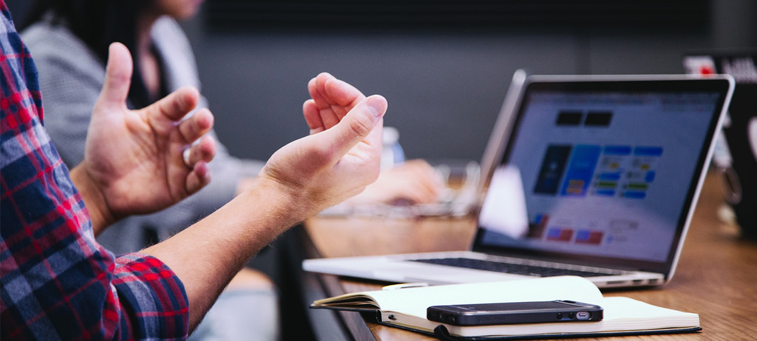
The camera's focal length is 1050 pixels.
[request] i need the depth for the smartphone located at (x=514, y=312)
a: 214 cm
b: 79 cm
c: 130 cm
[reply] b: 79 cm
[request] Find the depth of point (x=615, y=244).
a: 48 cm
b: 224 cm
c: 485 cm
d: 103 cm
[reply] d: 103 cm
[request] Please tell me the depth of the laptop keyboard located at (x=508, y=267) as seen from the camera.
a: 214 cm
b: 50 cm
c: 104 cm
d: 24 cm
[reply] c: 104 cm
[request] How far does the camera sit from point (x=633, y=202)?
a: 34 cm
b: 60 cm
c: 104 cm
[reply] c: 104 cm
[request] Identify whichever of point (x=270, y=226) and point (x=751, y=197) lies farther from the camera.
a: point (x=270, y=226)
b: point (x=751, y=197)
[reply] b: point (x=751, y=197)
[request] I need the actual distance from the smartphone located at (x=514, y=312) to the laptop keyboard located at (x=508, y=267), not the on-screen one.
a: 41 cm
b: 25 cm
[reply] b: 25 cm
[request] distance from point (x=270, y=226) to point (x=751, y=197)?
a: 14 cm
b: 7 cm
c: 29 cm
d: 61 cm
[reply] d: 61 cm
